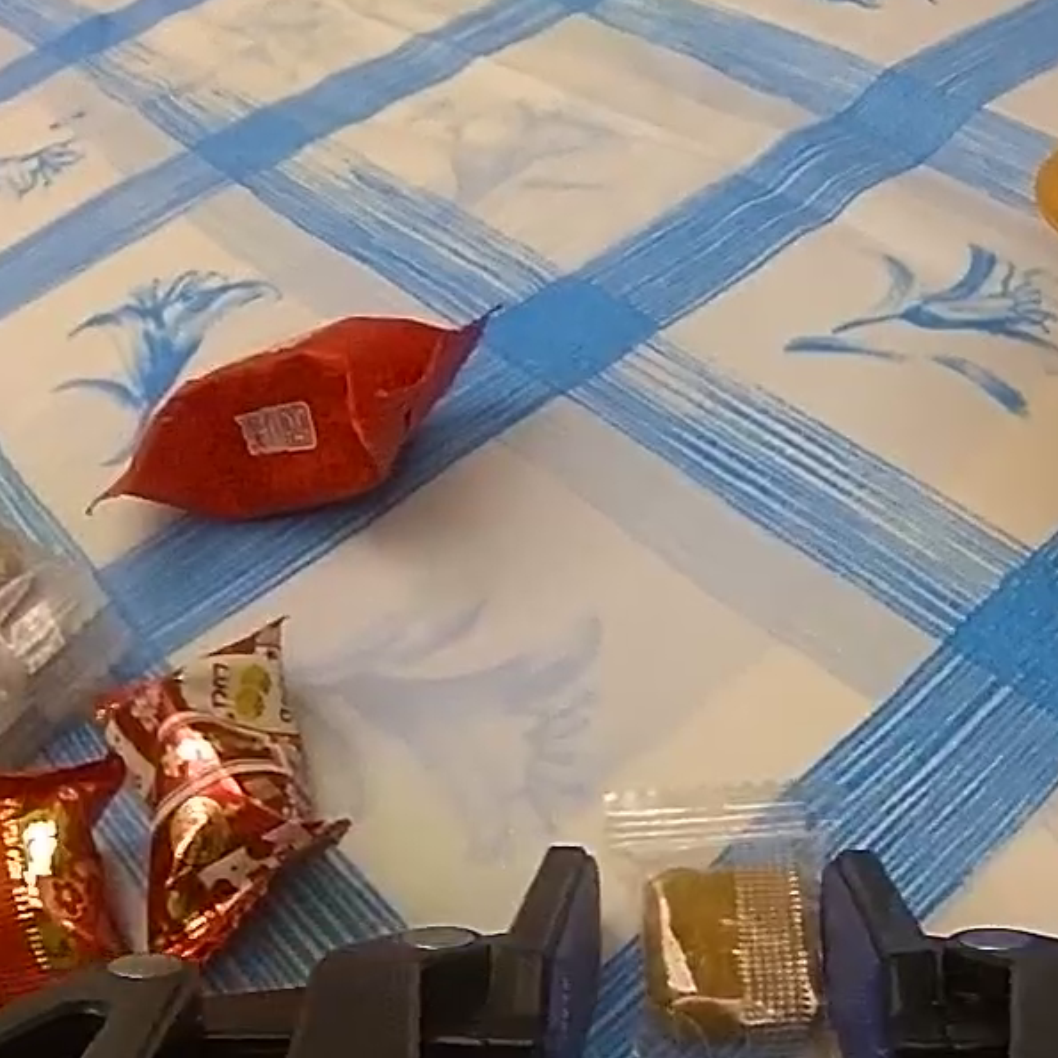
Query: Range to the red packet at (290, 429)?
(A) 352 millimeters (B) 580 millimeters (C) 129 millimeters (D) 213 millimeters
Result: (D)
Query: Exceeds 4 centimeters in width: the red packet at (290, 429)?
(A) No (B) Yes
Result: (A)
